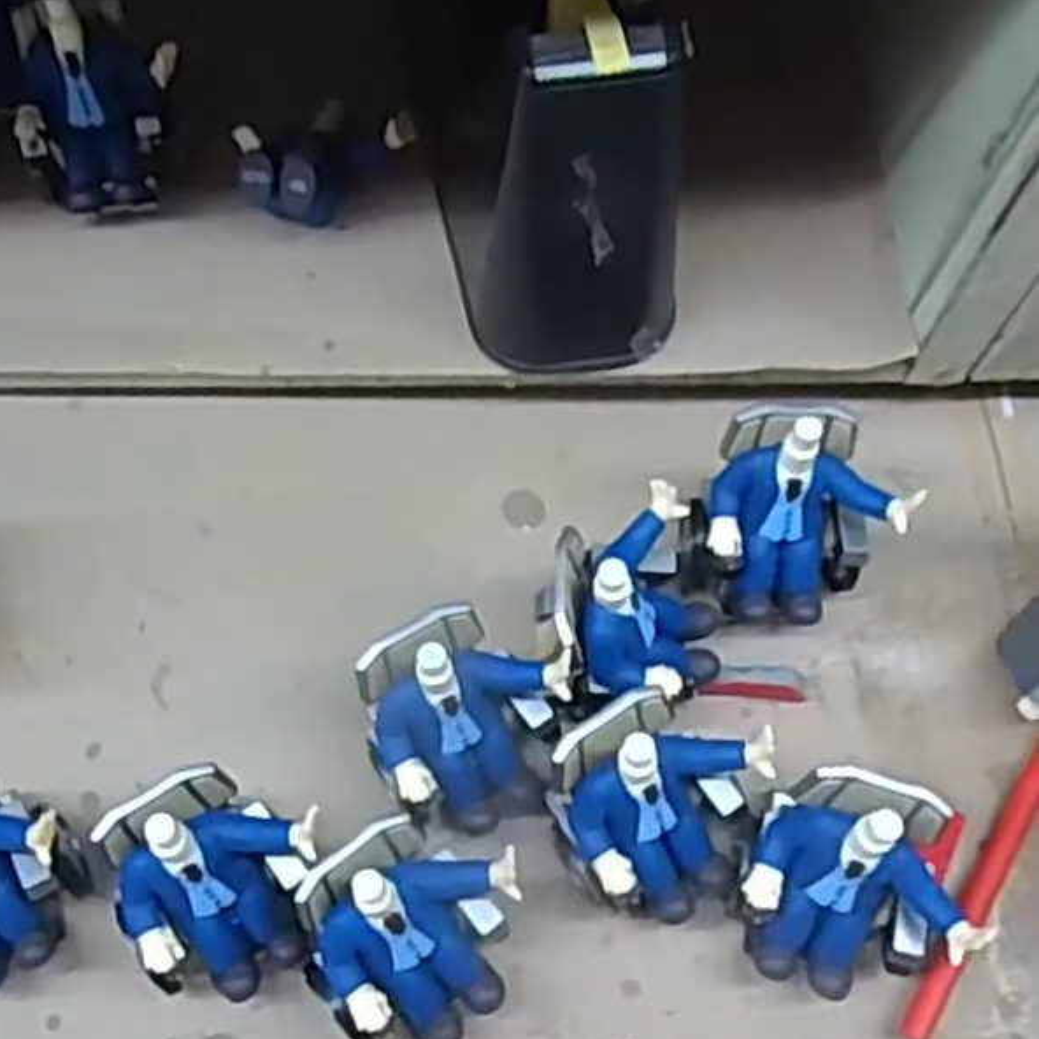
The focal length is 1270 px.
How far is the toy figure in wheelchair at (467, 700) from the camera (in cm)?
33.1
